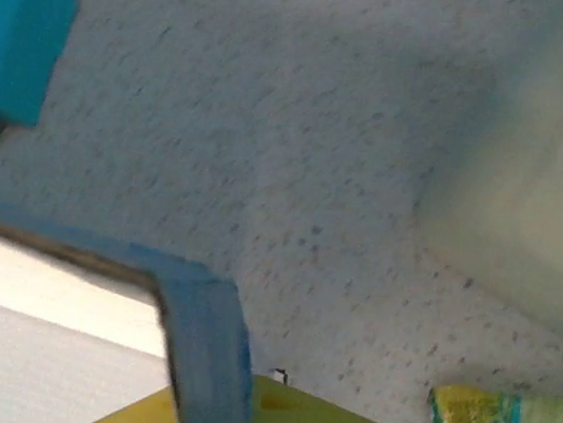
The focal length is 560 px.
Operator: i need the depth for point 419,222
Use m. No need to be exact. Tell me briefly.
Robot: 0.27 metres from the camera.
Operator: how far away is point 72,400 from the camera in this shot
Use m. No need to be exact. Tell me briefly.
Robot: 0.21 metres or so.
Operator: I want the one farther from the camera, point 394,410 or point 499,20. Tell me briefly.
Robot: Point 499,20, I'd say.
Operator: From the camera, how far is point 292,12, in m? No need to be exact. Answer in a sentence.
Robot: I'd estimate 0.31 metres.
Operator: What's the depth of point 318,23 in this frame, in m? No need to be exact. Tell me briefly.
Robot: 0.31 metres.
